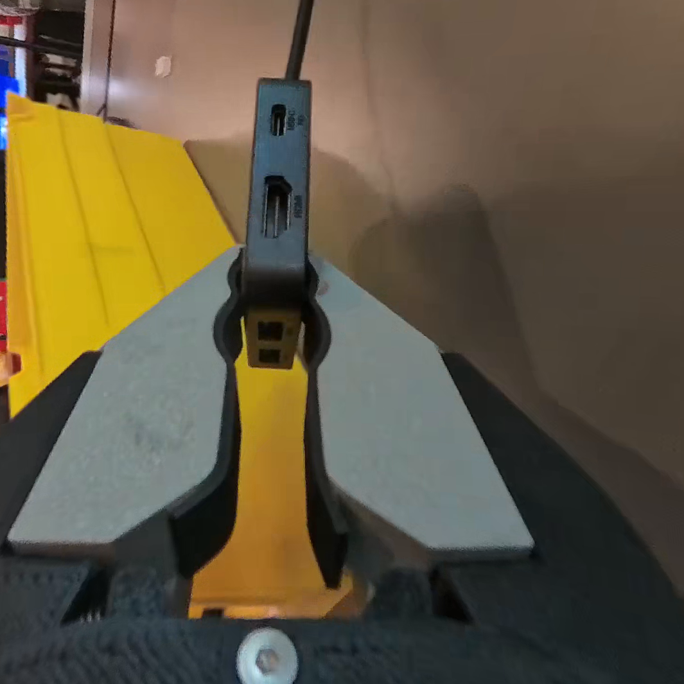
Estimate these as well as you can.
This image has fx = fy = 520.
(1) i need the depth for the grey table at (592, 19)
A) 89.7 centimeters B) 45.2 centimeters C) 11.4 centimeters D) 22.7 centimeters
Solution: C) 11.4 centimeters
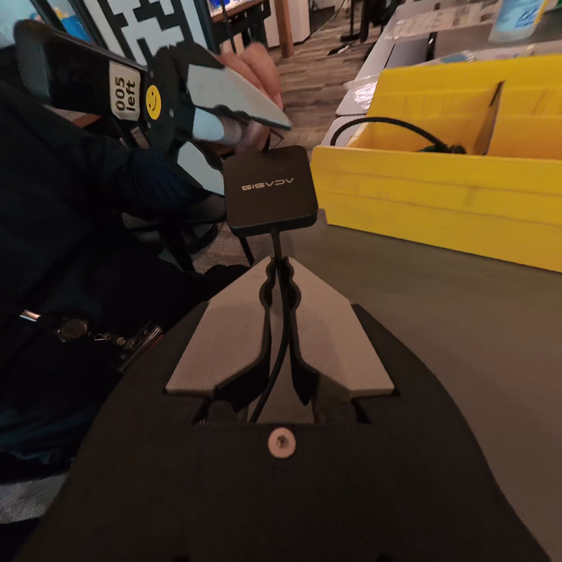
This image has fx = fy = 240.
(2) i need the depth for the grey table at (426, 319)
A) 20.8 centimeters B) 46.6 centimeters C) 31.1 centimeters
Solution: A) 20.8 centimeters
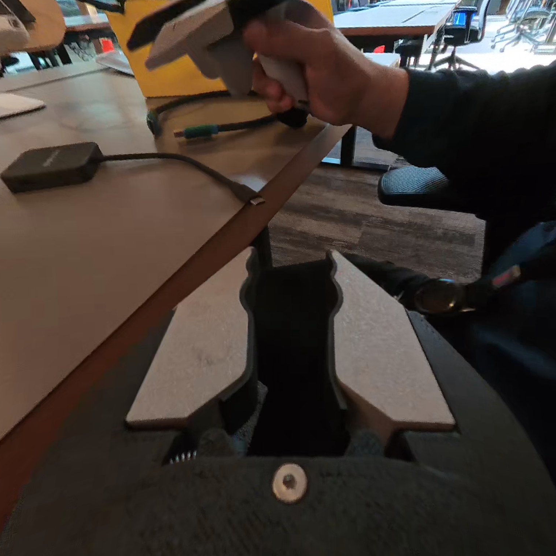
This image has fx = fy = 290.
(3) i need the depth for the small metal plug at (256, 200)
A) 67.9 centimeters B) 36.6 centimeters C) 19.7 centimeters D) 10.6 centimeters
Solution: C) 19.7 centimeters
